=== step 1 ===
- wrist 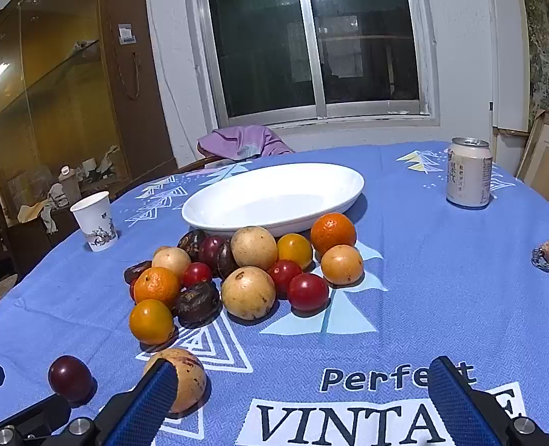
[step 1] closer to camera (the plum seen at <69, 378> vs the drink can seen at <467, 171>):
The plum.
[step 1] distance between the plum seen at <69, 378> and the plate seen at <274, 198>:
37.5 cm.
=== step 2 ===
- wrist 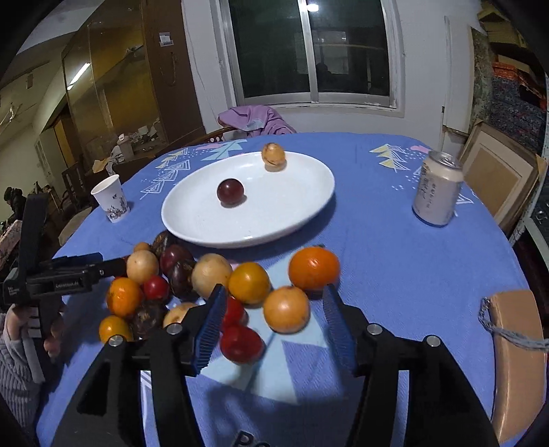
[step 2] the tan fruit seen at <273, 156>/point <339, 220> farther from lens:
The tan fruit seen at <273, 156>.
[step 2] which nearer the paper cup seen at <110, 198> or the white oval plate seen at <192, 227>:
The white oval plate.
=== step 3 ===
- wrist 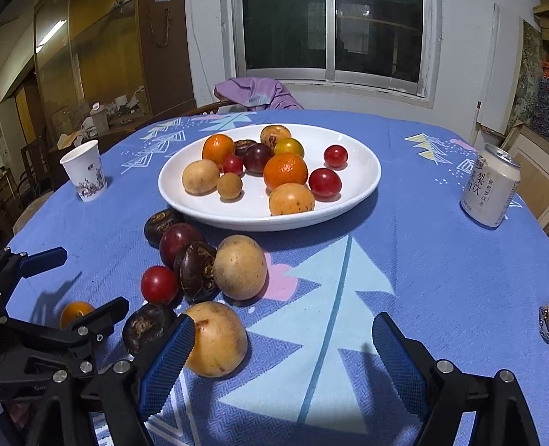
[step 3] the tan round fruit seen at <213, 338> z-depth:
11.4 cm.
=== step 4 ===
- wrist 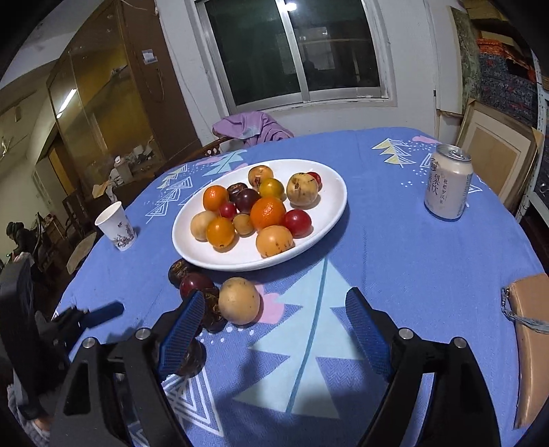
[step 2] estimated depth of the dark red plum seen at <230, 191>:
29.9 cm.
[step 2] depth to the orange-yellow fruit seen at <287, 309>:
15.5 cm.
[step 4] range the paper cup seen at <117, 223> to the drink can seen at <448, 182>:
53.2 cm.
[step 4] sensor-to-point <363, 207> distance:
27.8 cm.
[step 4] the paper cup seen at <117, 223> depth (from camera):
32.1 cm.
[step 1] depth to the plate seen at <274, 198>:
48.5 cm.
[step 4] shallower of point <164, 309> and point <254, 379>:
Point <254, 379>.
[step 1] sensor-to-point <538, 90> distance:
104.7 cm.
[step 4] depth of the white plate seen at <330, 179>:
30.7 cm.
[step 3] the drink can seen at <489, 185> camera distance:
19.3 cm.
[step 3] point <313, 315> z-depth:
15.8 cm.
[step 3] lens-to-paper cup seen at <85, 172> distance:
28.8 cm.
